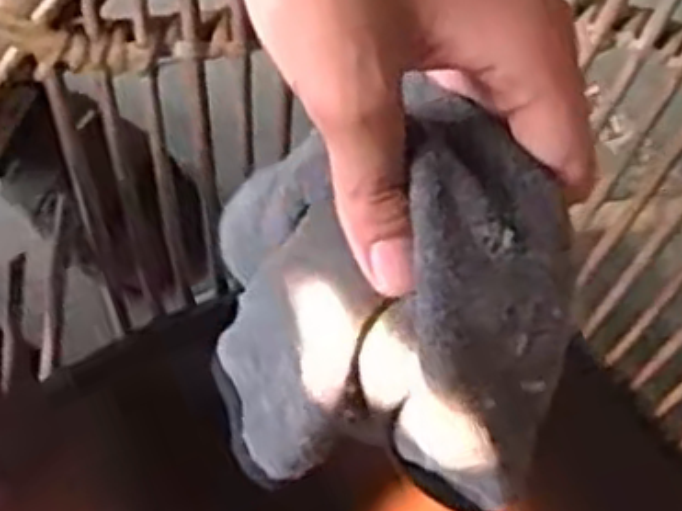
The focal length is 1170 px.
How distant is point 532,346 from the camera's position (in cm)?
33.0

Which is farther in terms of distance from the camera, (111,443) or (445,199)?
(111,443)

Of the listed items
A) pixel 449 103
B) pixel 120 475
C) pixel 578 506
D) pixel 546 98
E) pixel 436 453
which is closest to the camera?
pixel 546 98

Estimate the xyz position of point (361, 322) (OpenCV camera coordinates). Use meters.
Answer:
(0.006, 0.019, 0.334)

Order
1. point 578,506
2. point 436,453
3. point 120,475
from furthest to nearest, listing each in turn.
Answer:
point 578,506, point 120,475, point 436,453

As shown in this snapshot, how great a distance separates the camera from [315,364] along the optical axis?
0.353m

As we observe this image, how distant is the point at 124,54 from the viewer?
49.7cm

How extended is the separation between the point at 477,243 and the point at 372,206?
0.094ft

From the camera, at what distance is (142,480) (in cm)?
47.3

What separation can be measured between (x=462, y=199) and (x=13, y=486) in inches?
9.24

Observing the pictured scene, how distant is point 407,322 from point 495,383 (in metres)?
0.034

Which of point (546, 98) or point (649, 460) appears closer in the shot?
point (546, 98)

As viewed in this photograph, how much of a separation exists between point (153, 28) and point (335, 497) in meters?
0.213

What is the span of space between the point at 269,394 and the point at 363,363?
0.044 metres

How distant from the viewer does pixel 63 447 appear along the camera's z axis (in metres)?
0.470

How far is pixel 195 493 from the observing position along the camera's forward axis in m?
0.481

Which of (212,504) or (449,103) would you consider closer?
(449,103)

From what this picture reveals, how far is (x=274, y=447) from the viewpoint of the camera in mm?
381

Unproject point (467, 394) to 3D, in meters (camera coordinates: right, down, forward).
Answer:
(0.035, 0.039, 0.330)

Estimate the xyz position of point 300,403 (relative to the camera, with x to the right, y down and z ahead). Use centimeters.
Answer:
(-1.3, 4.6, 36.7)

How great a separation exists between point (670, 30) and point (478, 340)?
233 millimetres

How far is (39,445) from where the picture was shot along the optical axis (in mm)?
465

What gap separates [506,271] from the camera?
307mm
